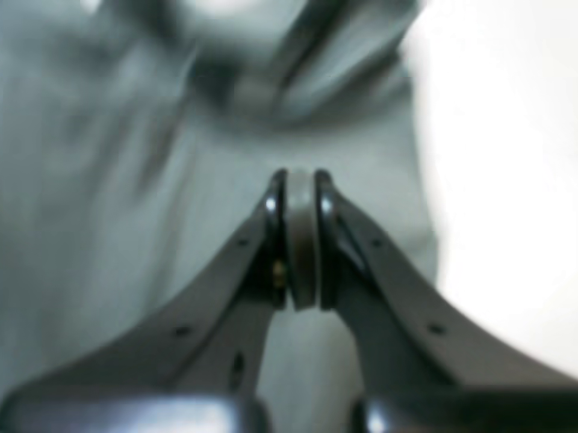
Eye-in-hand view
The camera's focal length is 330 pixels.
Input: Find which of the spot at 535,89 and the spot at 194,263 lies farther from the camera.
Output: the spot at 535,89
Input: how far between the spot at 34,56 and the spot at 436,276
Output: 25.5 cm
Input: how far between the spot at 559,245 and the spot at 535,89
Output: 11.7 cm
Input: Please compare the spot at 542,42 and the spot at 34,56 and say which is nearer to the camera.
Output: the spot at 34,56
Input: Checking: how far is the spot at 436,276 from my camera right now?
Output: 19.8 cm
